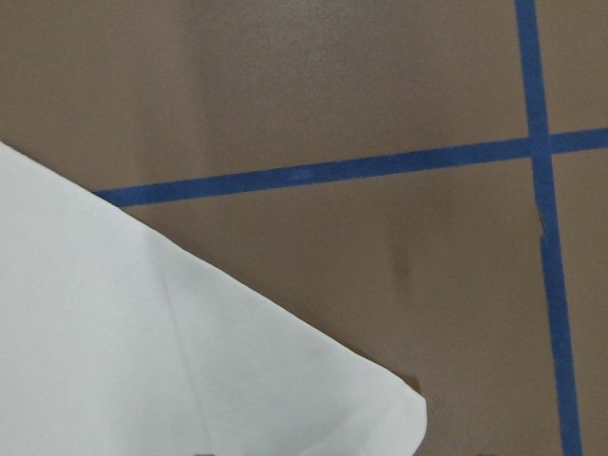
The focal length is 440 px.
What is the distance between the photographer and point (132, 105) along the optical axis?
0.23 m

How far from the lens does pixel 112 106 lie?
0.750 ft

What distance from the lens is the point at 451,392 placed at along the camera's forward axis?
225 mm

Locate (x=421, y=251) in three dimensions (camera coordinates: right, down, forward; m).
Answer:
(0.059, 0.013, 0.224)

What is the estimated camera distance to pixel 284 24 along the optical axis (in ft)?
0.73

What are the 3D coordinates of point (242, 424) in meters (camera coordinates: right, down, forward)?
(-0.032, 0.102, 0.228)

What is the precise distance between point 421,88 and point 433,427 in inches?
6.80

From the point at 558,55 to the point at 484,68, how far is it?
0.121 ft

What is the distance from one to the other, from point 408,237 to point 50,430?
0.21 m

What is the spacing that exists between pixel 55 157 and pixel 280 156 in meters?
0.12

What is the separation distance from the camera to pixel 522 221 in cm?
22.2

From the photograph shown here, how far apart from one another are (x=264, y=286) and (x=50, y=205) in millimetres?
119

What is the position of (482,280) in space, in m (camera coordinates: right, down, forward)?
(0.090, 0.027, 0.223)

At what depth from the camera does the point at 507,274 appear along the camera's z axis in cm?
22.2

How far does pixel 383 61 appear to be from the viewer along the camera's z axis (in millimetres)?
223

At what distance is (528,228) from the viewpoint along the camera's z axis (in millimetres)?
221

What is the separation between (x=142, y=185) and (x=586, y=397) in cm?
25.2

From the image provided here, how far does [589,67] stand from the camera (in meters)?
0.22
